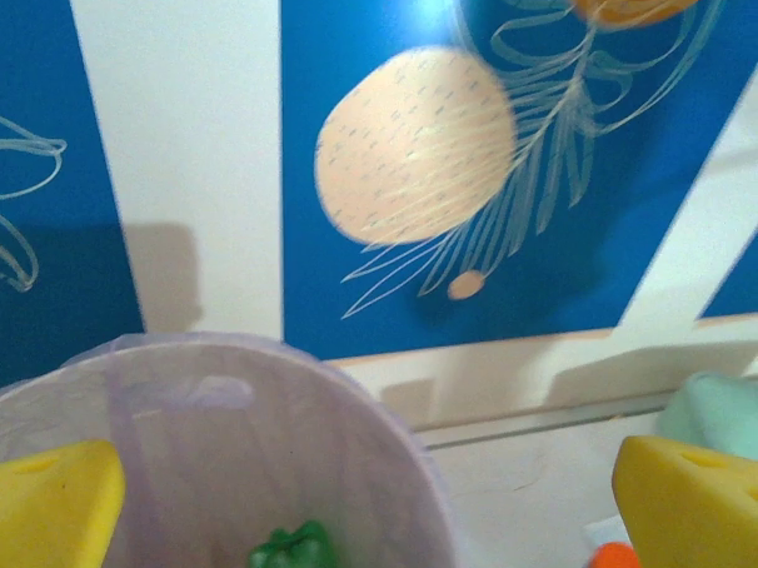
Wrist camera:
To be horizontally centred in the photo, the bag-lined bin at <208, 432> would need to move right.
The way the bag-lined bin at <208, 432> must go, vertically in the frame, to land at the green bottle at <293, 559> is down.
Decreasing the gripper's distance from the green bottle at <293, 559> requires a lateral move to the left.
